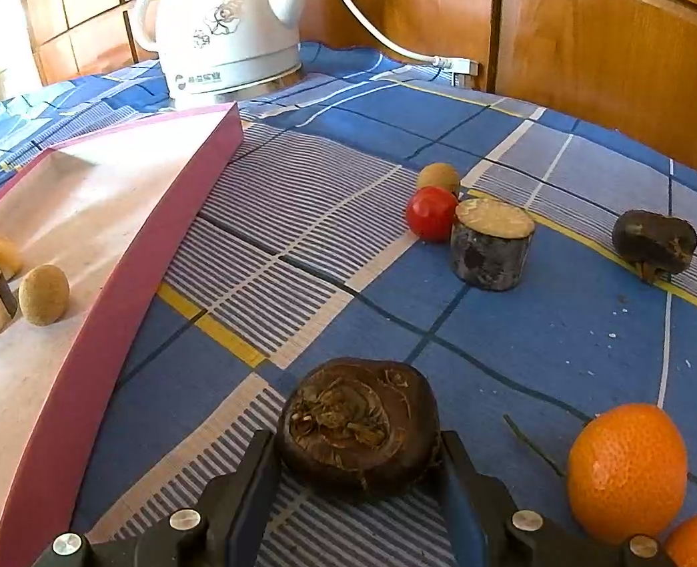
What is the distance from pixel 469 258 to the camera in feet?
0.541

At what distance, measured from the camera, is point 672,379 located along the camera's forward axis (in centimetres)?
12.9

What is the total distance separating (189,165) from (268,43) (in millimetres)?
232

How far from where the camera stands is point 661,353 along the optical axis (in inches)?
5.49

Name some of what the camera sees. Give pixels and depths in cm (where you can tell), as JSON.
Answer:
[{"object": "cherry tomato", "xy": [432, 212], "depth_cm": 18.1}, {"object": "small tan round fruit", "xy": [44, 294], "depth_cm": 14.4}, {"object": "pink-rimmed tray", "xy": [177, 201], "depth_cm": 18.4}, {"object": "white ceramic kettle", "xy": [224, 21], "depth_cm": 31.3}, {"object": "dark brown water chestnut", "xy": [357, 431]}]

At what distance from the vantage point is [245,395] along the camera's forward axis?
13.1cm

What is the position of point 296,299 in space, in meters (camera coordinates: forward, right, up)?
(0.165, -0.021, -0.006)

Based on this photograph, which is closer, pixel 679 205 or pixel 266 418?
pixel 266 418

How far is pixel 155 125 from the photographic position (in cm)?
27.3

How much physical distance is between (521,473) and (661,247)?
0.426ft

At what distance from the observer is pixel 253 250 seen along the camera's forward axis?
0.620 ft

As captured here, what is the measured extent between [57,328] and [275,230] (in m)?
0.116

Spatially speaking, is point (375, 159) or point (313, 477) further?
point (375, 159)

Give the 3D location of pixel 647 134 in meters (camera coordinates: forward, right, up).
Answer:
(0.318, 0.300, 0.163)

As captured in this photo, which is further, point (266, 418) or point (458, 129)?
point (458, 129)

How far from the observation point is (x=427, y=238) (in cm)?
18.8

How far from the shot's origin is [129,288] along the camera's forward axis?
0.467 ft

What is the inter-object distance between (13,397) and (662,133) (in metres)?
0.531
